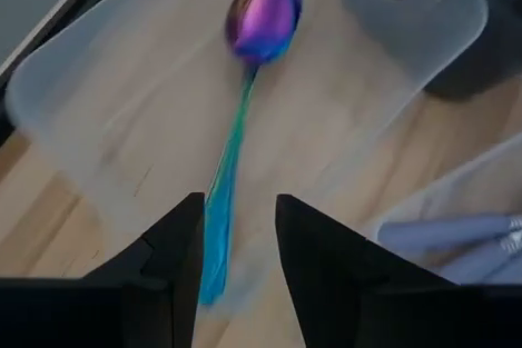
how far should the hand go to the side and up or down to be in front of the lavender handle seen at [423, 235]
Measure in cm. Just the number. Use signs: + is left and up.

[-10.9, -5.9]

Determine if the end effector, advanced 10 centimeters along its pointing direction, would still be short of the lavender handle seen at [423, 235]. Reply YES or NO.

NO.

